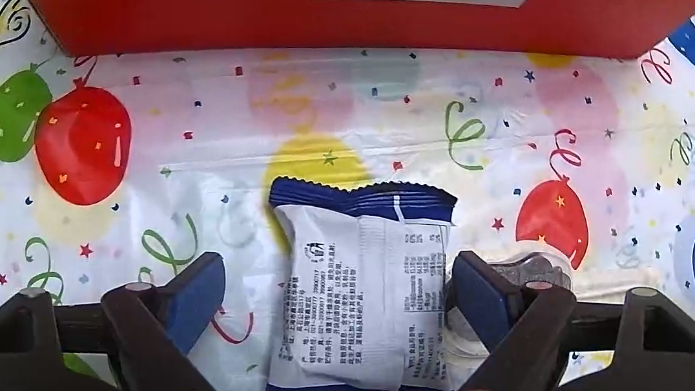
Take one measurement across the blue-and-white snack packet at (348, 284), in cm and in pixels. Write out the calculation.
Actual span ≈ 5.2 cm
Edge pixels: (286, 282), (444, 288)
Span in the image = √((444 - 286)² + (288 - 282)²) = 158 px
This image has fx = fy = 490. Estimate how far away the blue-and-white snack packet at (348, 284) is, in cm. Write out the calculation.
Distance from the camera = focal length × actual span / span in the image = 490 × 5.2 / 158 = 16.1 cm
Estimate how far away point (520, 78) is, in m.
0.206
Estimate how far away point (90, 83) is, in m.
0.176
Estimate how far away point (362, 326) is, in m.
0.146
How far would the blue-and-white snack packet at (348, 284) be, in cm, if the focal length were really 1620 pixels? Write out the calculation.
Distance from the camera = focal length × actual span / span in the image = 1620 × 5.2 / 158 = 53.3 cm
